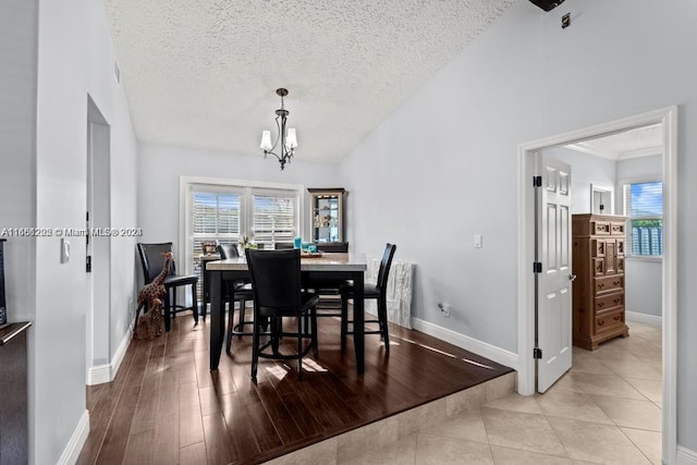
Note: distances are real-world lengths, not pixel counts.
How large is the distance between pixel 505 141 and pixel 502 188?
0.41 metres

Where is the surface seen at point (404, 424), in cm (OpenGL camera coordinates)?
(36, -123, -206)

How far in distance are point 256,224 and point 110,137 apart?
2.81m

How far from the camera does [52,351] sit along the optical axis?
4.62 feet

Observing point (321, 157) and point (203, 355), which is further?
point (321, 157)

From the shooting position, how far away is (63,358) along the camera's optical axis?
1520 mm

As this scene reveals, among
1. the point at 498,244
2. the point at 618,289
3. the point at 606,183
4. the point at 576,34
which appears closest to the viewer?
the point at 576,34

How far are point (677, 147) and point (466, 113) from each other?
1689mm

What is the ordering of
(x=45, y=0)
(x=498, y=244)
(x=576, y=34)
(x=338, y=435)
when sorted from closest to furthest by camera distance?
(x=45, y=0)
(x=338, y=435)
(x=576, y=34)
(x=498, y=244)

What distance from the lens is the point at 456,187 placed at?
3.25 m

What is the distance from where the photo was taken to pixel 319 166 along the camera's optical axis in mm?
5676

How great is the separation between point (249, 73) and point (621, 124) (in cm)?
306

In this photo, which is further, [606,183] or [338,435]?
[606,183]

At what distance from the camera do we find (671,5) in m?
1.79

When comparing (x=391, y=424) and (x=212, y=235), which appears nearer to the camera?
(x=391, y=424)

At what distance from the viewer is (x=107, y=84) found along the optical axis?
7.83 ft

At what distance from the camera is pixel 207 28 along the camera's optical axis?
2.57 m

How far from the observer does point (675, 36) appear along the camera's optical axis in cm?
178

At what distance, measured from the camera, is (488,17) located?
2816 millimetres

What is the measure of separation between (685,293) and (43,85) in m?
3.23

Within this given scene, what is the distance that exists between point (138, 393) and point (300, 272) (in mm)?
1388

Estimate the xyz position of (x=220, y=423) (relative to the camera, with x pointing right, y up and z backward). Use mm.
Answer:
(-757, -1128, -1896)

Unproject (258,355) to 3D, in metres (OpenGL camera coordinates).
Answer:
(-0.70, -0.95, -2.48)
